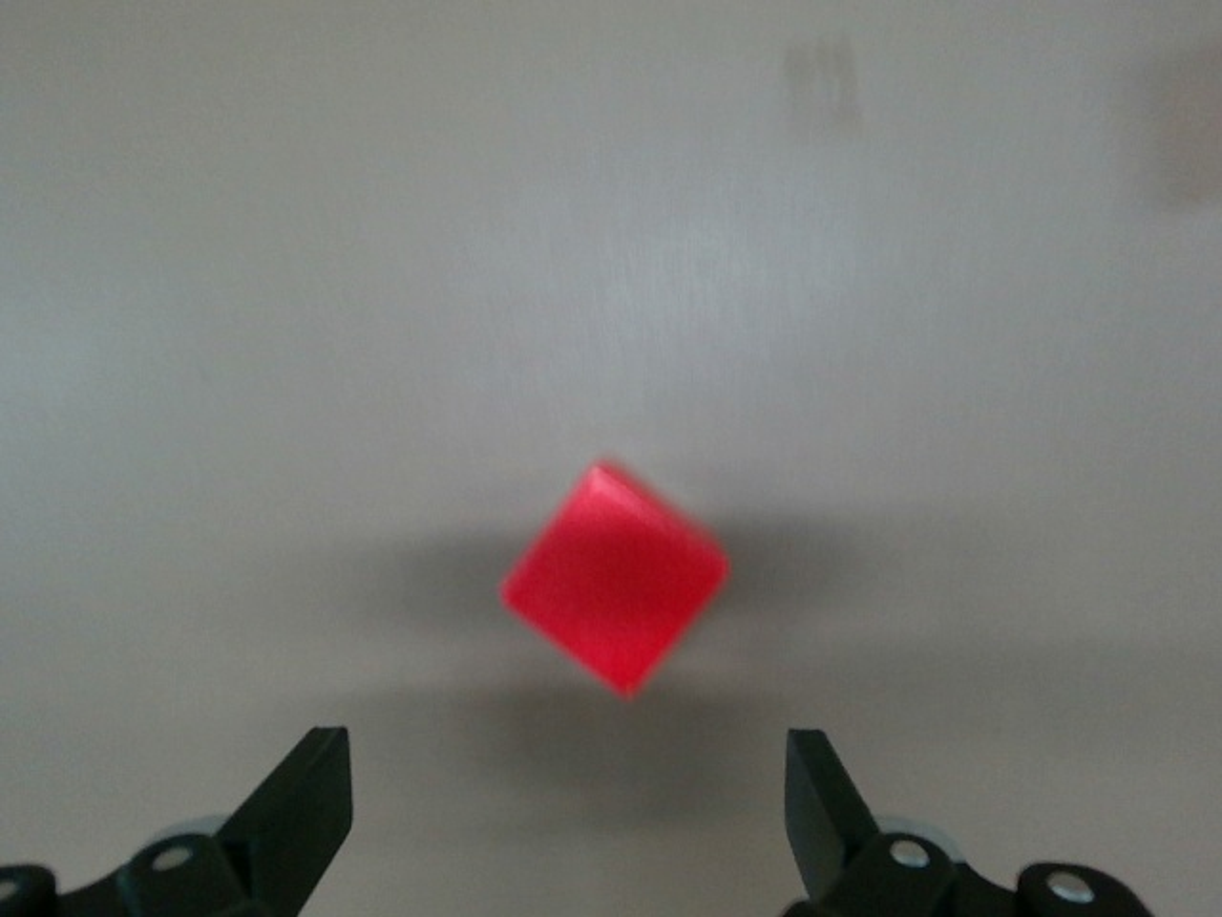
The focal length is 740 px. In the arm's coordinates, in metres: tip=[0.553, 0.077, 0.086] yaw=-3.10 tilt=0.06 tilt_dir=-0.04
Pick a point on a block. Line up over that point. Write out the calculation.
Block: pixel (615, 577)
Where the gripper would land: (591, 670)
Offset right in the picture: about 0.008 m
Offset up in the picture: about 0.027 m
Picture right, in the arm's axes = (cos(yaw), sin(yaw)) = (cos(-3.10), sin(-3.10)) = (-0.999, -0.042)
Picture up, in the arm's axes = (-sin(yaw), cos(yaw)) = (0.042, -0.999)
Move = offset right * picture right + offset up * picture up = 0.008 * (-0.999, -0.042) + 0.027 * (0.042, -0.999) = (-0.007, -0.027) m
Target = tip + move = (0.553, 0.077) + (-0.007, -0.027) = (0.546, 0.050) m
Length of the move = sqrt((-0.007)^2 + (-0.027)^2) = 0.028 m
Lined up before the move (within 0.02 m)? 0.028 >= 0.02, so no
